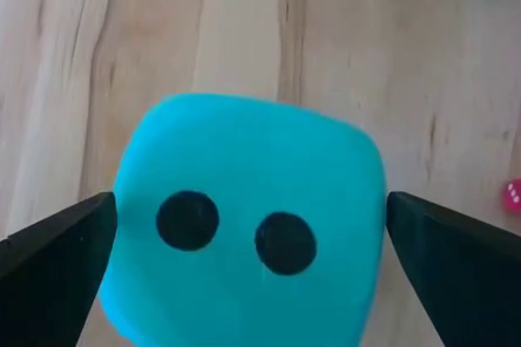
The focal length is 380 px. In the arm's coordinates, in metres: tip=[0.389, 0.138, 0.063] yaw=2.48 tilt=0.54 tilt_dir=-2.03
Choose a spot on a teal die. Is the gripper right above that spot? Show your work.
Teal die: pixel (251, 182)
Spot straight below the gripper: (254, 205)
Gap right in the image: about -0.001 m
Gap up in the image: about 0.006 m
Image right, in the arm's axes = (cos(yaw), sin(yaw)) = (cos(2.48), sin(2.48)) = (-0.789, 0.614)
Image up, in the arm's axes = (-sin(yaw), cos(yaw)) = (-0.614, -0.789)
Move = gap right * image right + gap up * image up = -0.001 * (-0.789, 0.614) + 0.006 * (-0.614, -0.789) = (-0.003, -0.005) m
Goal = tip + move = (0.389, 0.138) + (-0.003, -0.005) = (0.386, 0.133) m
Distance to move = sqrt((-0.003)^2 + (-0.005)^2) = 0.006 m
Lined up (within 0.02 m)? 0.006 < 0.02, so yes
